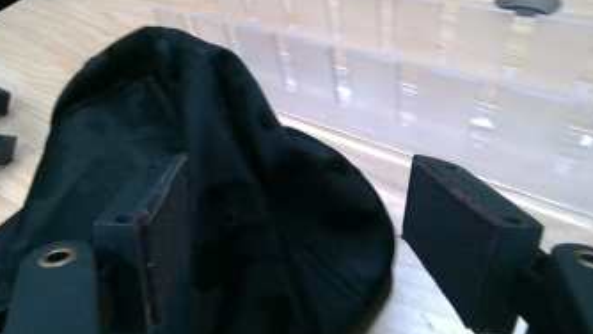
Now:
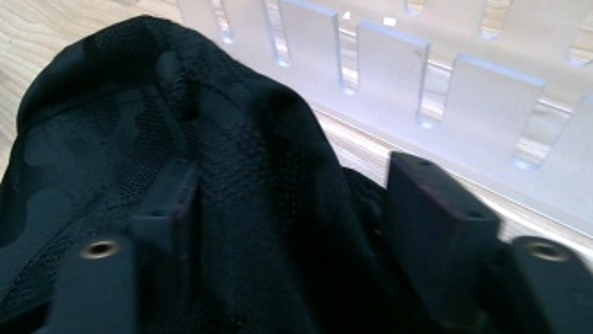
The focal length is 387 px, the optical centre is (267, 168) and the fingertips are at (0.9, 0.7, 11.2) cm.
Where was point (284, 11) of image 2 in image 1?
[242, 39]
